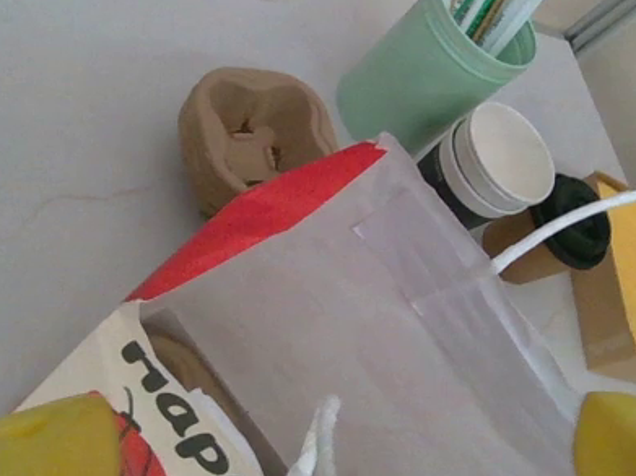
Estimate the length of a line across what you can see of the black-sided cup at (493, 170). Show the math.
Real size ≈ 8.1 cm
Edges: (455, 124), (524, 208)
Apparent size = √((524 − 455)² + (208 − 124)²) = 109 px
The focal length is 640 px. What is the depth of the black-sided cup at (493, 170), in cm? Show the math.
Depth = focal length × real size ÷ apparent size = 640 × 8.1 ÷ 109 = 47.6 cm
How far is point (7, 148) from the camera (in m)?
0.420
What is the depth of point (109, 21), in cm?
51.1
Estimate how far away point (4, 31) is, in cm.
45.7
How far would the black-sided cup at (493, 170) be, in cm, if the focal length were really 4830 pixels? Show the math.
Depth = focal length × real size ÷ apparent size = 4830 × 8.1 ÷ 109 = 358.9 cm
